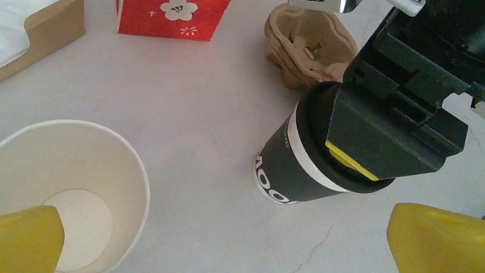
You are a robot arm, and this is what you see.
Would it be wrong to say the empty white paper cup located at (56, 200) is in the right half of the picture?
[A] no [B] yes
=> [B]
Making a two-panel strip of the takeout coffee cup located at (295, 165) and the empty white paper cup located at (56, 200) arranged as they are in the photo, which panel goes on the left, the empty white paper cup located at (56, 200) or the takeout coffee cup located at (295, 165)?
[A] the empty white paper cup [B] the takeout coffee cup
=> [A]
